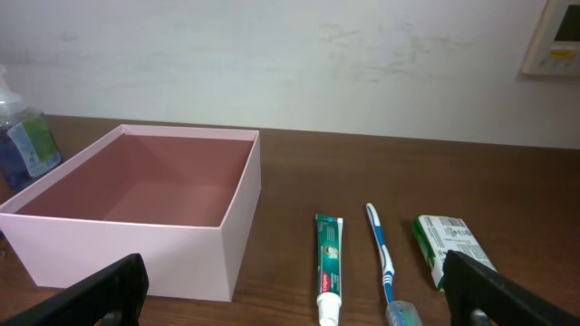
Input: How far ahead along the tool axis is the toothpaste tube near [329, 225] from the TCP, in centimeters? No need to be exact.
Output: 22
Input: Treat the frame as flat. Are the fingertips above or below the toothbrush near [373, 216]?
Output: below
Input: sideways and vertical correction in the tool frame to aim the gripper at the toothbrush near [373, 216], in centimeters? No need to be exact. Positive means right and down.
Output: 11, 14
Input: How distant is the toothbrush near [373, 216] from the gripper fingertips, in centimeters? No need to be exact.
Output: 30
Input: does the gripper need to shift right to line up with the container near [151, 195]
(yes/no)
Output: no
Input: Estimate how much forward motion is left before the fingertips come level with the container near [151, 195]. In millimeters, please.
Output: 287
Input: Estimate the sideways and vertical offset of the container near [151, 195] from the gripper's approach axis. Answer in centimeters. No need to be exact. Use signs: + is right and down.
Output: -20, 15
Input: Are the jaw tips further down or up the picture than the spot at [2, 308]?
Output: up
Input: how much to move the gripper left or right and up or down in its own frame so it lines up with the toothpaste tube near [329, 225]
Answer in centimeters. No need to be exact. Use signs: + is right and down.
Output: 5, 14
